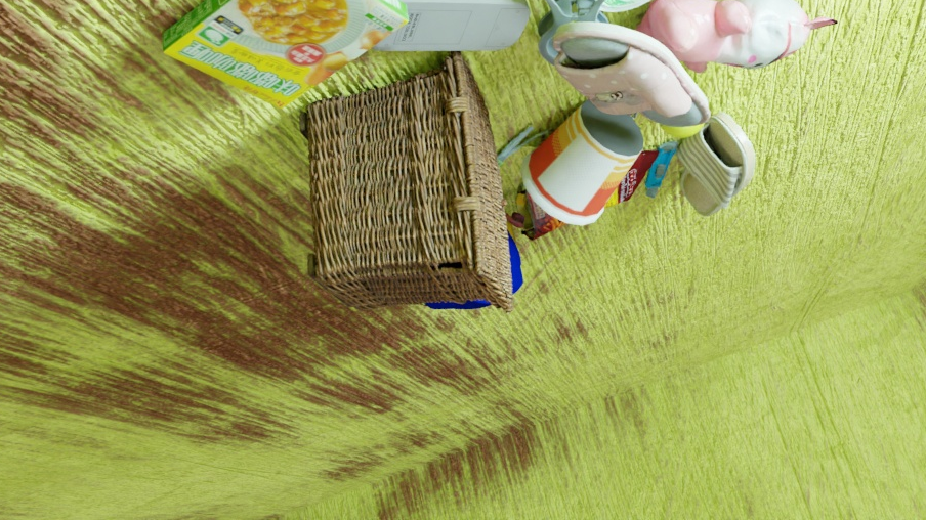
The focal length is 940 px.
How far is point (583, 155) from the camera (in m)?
1.131
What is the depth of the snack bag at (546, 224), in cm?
138.4
